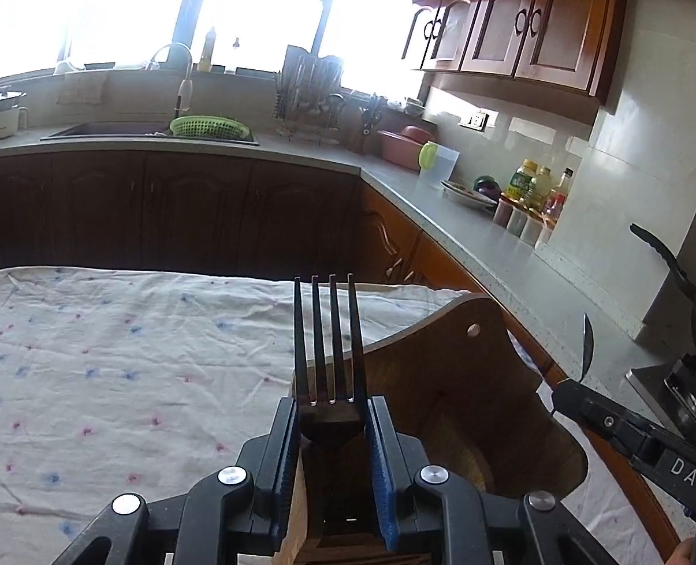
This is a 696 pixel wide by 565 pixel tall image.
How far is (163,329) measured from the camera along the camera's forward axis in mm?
330

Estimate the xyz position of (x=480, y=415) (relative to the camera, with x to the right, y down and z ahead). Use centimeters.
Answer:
(7.1, 6.9, 17.0)

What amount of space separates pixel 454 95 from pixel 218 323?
1.739 m

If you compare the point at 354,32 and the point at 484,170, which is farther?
the point at 354,32

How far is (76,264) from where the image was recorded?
101.1 centimetres

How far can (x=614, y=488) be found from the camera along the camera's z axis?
280 millimetres

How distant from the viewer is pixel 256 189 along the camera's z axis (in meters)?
1.120

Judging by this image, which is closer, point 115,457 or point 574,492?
point 115,457

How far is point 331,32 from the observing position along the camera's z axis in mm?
1507

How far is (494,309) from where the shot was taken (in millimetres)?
150

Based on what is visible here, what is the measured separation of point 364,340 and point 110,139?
1.034 m

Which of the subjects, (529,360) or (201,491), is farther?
(529,360)

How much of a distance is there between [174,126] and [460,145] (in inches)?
48.82

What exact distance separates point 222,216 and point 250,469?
45.84 inches

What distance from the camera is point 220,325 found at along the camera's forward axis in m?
0.360

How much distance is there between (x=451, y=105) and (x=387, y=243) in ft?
3.658

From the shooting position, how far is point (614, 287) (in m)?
0.636

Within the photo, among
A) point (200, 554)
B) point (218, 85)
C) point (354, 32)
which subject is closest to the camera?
point (200, 554)

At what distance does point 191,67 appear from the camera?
1.177m

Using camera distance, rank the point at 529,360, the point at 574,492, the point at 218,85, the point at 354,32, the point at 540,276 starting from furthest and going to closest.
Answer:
the point at 354,32 > the point at 218,85 > the point at 540,276 > the point at 529,360 > the point at 574,492

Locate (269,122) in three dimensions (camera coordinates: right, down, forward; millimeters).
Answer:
(-344, -733, 1466)

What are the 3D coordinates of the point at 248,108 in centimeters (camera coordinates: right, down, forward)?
(-43.0, -79.0, 141.2)

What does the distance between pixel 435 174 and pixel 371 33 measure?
1010mm
